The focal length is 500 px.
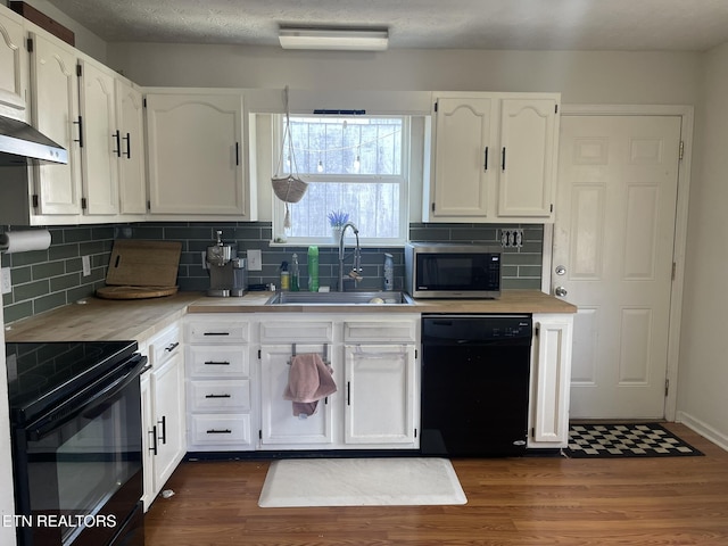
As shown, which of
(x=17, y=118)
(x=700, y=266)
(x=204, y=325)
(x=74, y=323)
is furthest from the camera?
(x=700, y=266)

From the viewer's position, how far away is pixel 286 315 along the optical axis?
274cm

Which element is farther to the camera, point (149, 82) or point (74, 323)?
point (149, 82)

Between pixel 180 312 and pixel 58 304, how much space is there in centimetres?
63

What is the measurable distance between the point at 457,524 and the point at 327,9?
8.52ft

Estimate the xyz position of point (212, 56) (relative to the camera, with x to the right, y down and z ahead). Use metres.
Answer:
(-0.95, -1.36, 3.16)

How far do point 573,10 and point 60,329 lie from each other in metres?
2.88

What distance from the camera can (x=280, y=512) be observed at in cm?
237

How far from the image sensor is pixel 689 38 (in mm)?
2957

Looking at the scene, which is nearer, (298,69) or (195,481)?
(195,481)

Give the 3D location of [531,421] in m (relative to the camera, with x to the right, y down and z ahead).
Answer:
(0.95, 0.84, 2.86)

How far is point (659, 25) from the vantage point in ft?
9.07

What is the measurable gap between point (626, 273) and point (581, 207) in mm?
536

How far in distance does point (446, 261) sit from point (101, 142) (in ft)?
6.20

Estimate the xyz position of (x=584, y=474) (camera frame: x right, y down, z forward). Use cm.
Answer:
(119, 109, 273)

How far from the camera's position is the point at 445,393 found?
2795mm

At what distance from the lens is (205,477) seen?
267 centimetres

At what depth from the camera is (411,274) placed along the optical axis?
2.96 meters

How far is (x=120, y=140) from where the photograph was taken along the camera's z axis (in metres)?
2.61

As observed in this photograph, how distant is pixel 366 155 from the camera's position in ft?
11.0

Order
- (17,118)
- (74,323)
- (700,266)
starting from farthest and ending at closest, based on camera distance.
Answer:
(700,266) > (74,323) > (17,118)

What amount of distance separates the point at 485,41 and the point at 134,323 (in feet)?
8.31

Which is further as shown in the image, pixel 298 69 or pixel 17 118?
pixel 298 69
